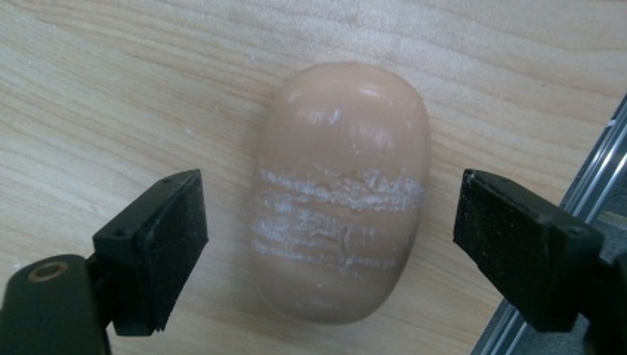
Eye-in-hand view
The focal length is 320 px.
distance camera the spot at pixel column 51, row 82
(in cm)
11 centimeters
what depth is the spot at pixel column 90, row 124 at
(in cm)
12 centimeters
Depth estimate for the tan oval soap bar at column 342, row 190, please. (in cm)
10 centimeters
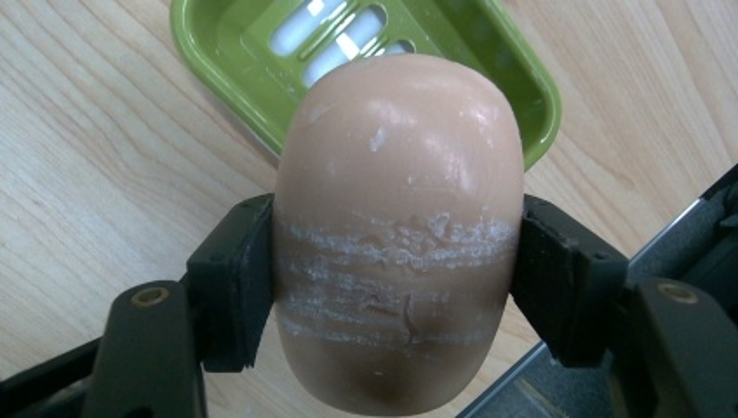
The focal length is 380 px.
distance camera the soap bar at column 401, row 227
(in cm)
7 centimeters
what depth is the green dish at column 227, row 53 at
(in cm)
14 centimeters
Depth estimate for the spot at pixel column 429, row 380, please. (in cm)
8 centimeters
